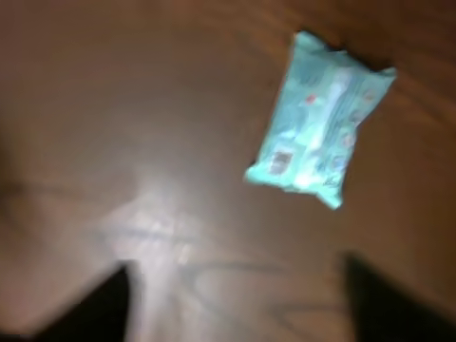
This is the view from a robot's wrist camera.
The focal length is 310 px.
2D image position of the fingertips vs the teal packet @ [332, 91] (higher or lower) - lower
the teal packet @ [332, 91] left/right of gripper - right
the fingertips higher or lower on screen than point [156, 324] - higher
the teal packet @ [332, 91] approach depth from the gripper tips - 194 mm
